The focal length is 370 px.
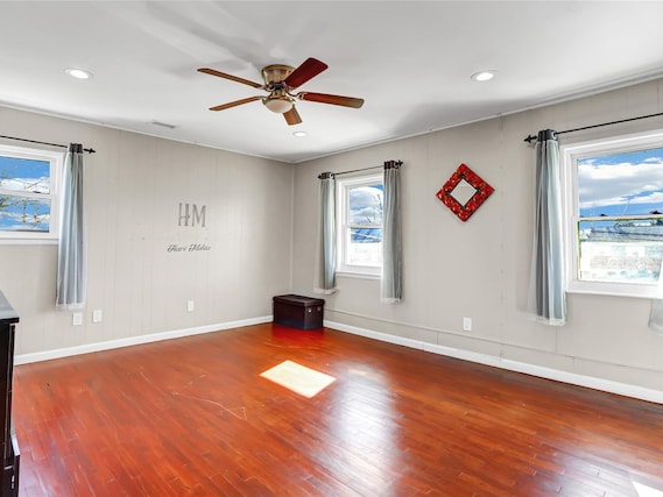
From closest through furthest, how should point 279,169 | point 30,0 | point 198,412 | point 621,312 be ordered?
point 30,0, point 198,412, point 621,312, point 279,169

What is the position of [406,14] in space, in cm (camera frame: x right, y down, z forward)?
(43, -136, 218)

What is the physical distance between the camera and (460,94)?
11.0 feet

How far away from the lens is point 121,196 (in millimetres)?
4290

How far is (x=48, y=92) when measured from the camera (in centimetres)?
324

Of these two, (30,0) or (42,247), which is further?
(42,247)

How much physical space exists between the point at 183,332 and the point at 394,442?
340 cm

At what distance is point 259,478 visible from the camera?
1929 mm

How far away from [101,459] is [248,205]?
12.9ft

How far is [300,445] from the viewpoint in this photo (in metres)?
2.26

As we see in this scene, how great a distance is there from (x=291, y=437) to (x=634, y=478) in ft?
6.13

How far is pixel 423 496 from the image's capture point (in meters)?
1.82

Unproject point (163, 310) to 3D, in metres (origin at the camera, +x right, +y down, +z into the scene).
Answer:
(-2.11, 0.78, 4.65)

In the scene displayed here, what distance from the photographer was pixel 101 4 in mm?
2057

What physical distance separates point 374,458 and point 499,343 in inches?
87.7

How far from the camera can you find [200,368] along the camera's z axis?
11.8ft

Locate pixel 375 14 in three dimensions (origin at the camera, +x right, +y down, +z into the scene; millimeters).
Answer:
(254, -1354, 2170)

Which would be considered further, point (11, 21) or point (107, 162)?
point (107, 162)

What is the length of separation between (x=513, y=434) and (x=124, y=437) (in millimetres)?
2475

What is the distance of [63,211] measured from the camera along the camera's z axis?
3748 millimetres

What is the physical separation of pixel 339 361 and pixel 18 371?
3.05m

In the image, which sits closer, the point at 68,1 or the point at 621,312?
the point at 68,1

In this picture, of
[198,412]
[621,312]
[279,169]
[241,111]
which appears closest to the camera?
[198,412]
